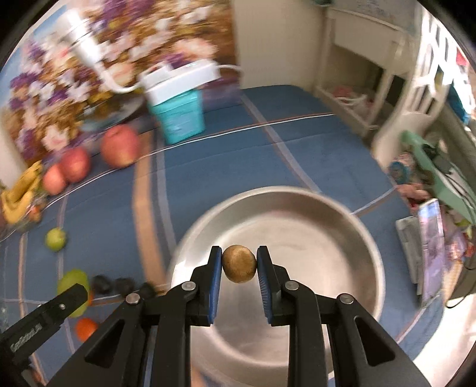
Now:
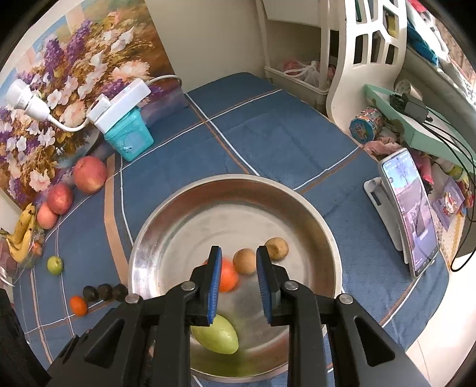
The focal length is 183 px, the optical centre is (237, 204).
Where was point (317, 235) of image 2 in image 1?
[366, 261]
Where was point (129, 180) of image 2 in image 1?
[172, 165]
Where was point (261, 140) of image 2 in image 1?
[319, 161]
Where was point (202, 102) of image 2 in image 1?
[259, 104]
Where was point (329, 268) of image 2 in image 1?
[371, 290]
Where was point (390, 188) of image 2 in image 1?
[420, 229]
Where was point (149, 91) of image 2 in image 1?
[216, 76]
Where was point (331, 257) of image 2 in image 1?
[375, 281]
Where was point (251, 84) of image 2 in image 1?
[305, 101]
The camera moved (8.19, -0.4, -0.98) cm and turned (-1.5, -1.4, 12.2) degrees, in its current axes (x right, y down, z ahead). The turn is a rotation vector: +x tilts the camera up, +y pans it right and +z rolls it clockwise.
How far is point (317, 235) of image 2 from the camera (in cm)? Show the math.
Match in image 1: (366, 261)
Lens distortion: too large to triangulate
Depth by eye: about 17.4 cm
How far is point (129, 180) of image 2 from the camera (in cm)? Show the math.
Match in image 1: (172, 165)
Lens distortion: too large to triangulate
Depth by eye: about 28.0 cm
